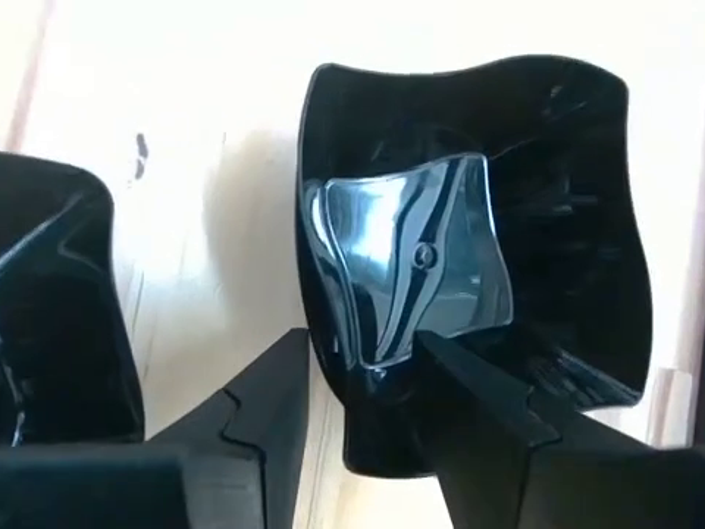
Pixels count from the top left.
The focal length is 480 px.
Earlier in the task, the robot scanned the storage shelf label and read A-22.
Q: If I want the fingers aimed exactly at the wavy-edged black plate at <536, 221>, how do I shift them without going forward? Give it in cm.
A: 4.4 centimetres to the right / 2.5 centimetres up
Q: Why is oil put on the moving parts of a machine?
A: Oil reduces friction and wear between parts that rub together.
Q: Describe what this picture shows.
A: Two gripper fingers reach toward a shiny, wavy-edged dish with a smaller clear dish inside it, and part of another shiny dish is visible on the left.
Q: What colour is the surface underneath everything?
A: Pale cream
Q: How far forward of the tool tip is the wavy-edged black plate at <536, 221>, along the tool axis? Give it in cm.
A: 1.7 centimetres
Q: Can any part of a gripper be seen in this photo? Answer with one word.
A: Yes
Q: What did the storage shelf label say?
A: A-22
